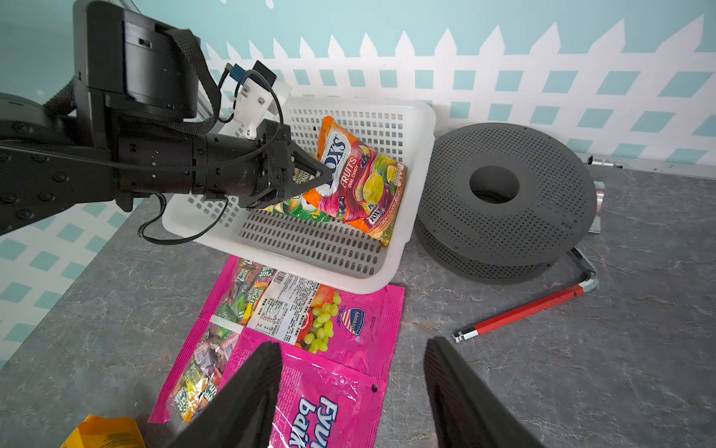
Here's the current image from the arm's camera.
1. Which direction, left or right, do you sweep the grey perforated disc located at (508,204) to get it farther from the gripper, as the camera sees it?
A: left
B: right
B
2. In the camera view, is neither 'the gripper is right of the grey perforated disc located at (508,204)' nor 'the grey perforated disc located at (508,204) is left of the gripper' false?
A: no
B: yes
A
